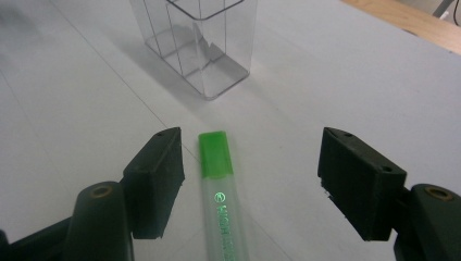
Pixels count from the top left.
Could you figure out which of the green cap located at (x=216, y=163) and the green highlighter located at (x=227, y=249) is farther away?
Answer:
Between the green cap located at (x=216, y=163) and the green highlighter located at (x=227, y=249), the greater distance from the camera belongs to the green cap.
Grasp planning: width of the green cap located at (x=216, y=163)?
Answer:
The green cap located at (x=216, y=163) is approximately 0.8 inches in width.
